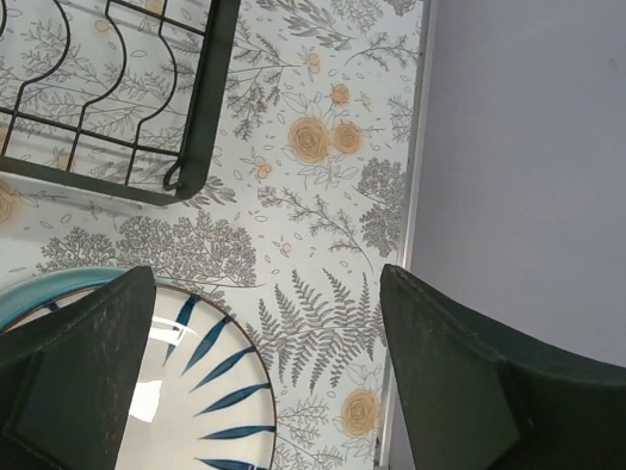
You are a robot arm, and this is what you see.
Operator: Camera-to-plate at [200, 431] range? A rough figure will do.
Robot: Approximately 31 cm
Operator: tool tip to the dish rack at [60, 53], distance please
A rough figure will do.
Robot: Approximately 24 cm
Operator: Quick one: lateral offset from the jaws to the plate at [200, 431]? A rough figure will do.
Robot: Left by 4 cm
